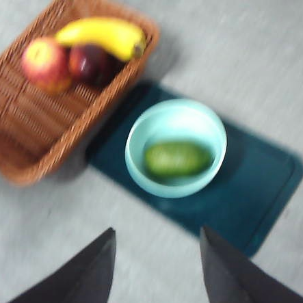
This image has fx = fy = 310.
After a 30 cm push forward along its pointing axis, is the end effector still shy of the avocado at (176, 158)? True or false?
False.

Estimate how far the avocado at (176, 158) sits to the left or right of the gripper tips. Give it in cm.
Right: 2.4 cm.

